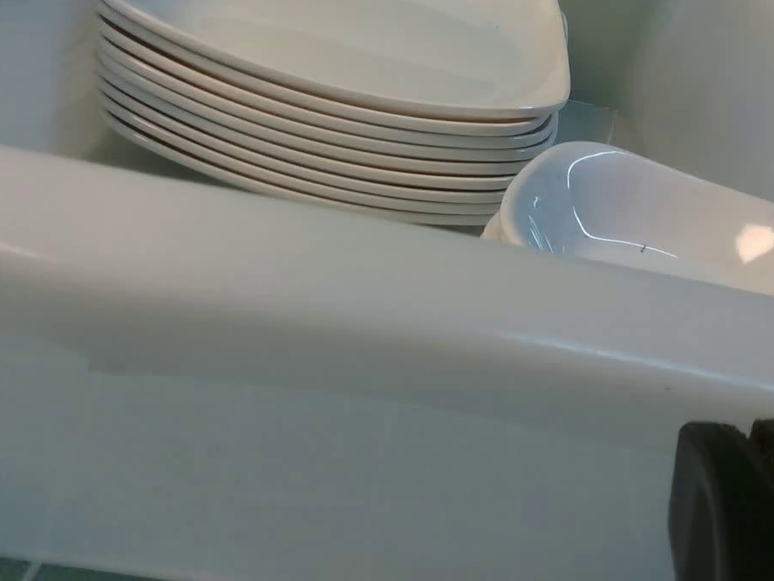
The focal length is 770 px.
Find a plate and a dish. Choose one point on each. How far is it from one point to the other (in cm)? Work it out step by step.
Plate: pixel (407, 40), depth ~ 45.2 cm
Dish: pixel (599, 204), depth ~ 29.6 cm
Difference in the image plane ~ 13.8 cm
Depth difference = 45.2 - 29.6 = 15.6 cm
Distance = sqrt(difference in the image plane**2 + depth difference**2) = sqrt(13.8**2 + 15.6**2) = 20.8 cm
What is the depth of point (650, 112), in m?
0.564
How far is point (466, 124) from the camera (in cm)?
35.3
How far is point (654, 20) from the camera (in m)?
0.581
